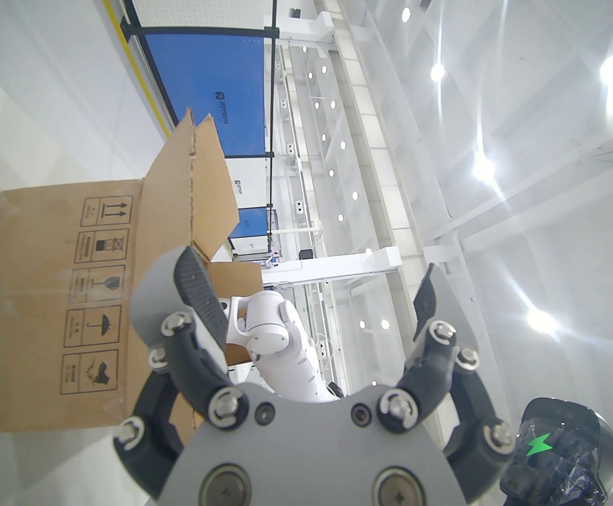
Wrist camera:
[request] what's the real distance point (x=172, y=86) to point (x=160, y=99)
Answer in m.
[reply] about 0.23 m
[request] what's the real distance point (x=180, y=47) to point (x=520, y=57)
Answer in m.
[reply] about 4.20 m
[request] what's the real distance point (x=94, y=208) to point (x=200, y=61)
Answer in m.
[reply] about 2.51 m
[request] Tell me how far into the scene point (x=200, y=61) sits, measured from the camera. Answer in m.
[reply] about 1.94 m
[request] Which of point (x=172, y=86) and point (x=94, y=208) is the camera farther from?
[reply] point (x=172, y=86)
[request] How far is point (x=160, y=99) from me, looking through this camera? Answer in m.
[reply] about 2.24 m
